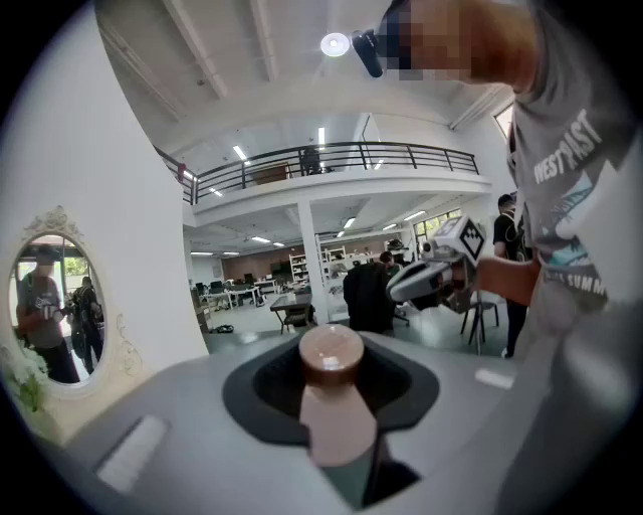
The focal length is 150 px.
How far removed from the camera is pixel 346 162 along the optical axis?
3.495 meters

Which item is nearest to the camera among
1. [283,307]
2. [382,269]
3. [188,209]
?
[382,269]

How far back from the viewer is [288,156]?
3.417 meters

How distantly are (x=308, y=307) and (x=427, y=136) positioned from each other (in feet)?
19.647

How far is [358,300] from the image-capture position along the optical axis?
1351mm

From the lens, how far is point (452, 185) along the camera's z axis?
3.199m

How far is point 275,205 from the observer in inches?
115.97

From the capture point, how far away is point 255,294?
622.3 centimetres

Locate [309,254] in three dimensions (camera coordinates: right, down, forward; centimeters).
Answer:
(-28.3, -6.4, 296.1)

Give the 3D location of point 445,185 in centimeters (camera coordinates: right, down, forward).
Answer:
(324.0, -194.6, 318.7)

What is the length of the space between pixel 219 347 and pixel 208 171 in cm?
422.8

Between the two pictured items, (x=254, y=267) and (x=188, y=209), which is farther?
(x=254, y=267)

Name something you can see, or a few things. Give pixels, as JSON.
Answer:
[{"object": "bottle", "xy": [336, 406]}]

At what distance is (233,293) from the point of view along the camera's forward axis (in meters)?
5.750

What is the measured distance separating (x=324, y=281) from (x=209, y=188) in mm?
3845

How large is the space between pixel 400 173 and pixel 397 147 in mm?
1091

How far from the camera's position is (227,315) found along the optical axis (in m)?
5.013

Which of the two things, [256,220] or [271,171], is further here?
[256,220]
